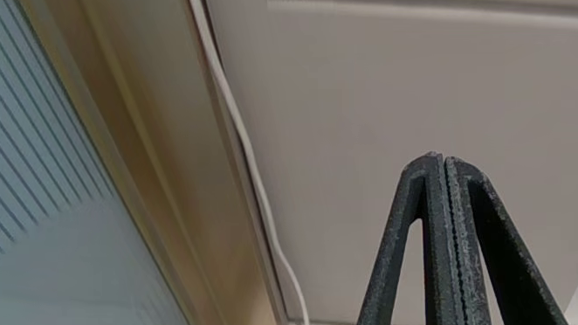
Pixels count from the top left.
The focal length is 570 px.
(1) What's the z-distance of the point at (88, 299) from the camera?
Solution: 498 millimeters
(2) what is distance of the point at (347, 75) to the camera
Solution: 529 millimeters
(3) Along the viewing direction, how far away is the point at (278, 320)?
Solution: 789 millimeters
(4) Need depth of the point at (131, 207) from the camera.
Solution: 541 millimeters
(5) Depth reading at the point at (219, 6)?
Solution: 500 millimeters
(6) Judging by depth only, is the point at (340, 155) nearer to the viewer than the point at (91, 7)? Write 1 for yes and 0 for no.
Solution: 0
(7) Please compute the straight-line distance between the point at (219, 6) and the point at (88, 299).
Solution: 266 millimeters
